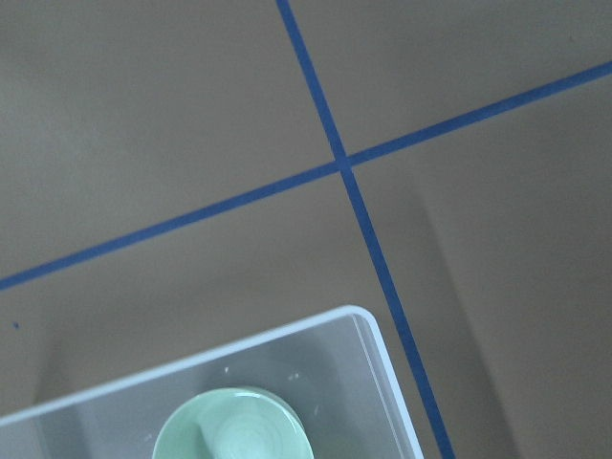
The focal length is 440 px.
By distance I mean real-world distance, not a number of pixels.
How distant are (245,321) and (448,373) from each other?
0.541 ft

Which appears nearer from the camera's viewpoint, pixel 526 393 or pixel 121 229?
pixel 526 393

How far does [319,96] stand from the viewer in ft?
1.197

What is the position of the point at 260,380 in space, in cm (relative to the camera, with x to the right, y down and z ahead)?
(-3.7, 11.9, 35.7)

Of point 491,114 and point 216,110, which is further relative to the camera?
point 216,110

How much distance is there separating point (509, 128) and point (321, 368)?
23.9 cm

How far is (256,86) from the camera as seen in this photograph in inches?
14.59

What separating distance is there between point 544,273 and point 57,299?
398 mm

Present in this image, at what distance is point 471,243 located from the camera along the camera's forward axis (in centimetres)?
34.7

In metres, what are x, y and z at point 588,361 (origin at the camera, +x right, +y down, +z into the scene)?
(0.212, 0.098, 0.333)

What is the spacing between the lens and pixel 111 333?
1.226 ft

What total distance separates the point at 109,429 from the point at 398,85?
1.209 ft

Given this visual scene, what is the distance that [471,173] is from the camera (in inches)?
13.75

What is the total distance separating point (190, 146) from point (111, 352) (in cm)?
18.5

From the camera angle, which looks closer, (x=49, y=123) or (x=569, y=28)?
(x=569, y=28)

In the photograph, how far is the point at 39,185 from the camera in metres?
0.387

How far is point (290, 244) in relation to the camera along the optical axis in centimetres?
36.1

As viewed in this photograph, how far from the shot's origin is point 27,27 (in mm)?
395

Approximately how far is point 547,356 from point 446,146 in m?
0.178

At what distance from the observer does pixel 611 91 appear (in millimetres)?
341

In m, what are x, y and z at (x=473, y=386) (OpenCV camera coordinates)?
(0.128, 0.119, 0.341)
